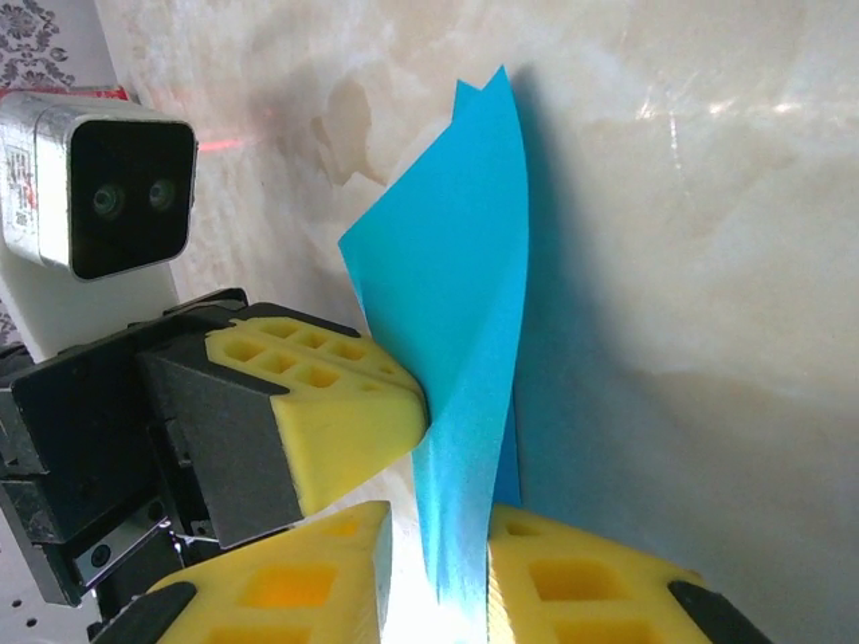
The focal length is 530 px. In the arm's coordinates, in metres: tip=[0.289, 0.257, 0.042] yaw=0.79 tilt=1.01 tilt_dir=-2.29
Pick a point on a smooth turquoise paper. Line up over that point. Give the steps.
Smooth turquoise paper: pixel (436, 254)
Going straight down, the gripper lands at: (561, 459)
Gap right in the image ~ -0.039 m
Gap up in the image ~ 0.033 m
Image right, in the arm's axes = (cos(yaw), sin(yaw)) = (cos(0.79), sin(0.79)) = (0.704, 0.710)
Image up, in the arm's axes = (-sin(yaw), cos(yaw)) = (-0.710, 0.704)
Move = gap right * image right + gap up * image up = -0.039 * (0.704, 0.710) + 0.033 * (-0.710, 0.704) = (-0.051, -0.004) m
Target = tip + move = (0.289, 0.257) + (-0.051, -0.004) = (0.238, 0.253) m
Distance to move = sqrt((-0.051)**2 + (-0.004)**2) = 0.051 m
Lined up before moving (within 0.02 m)? 0.051 >= 0.02, so no
